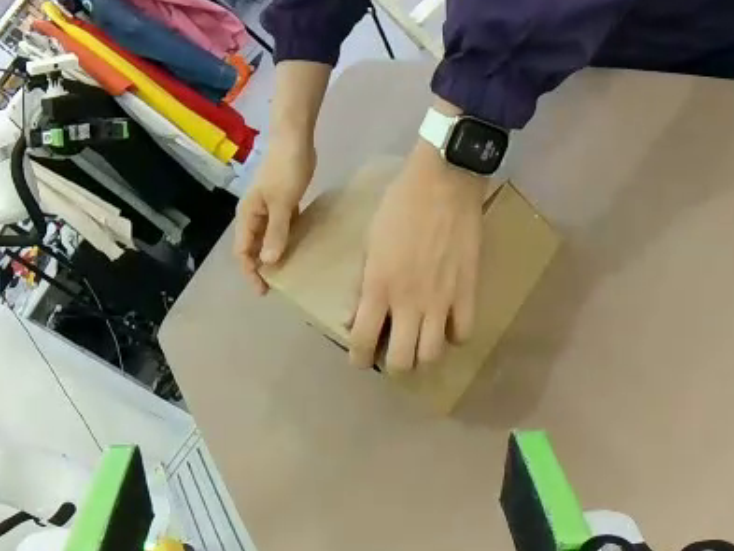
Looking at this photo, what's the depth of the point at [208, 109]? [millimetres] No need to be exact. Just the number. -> 2001
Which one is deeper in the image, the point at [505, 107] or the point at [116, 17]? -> point at [116, 17]
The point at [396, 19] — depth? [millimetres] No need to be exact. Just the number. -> 2785
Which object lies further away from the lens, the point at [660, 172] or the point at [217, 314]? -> point at [217, 314]
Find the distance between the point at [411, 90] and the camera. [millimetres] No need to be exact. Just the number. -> 919
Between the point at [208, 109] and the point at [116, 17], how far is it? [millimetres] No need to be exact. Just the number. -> 405
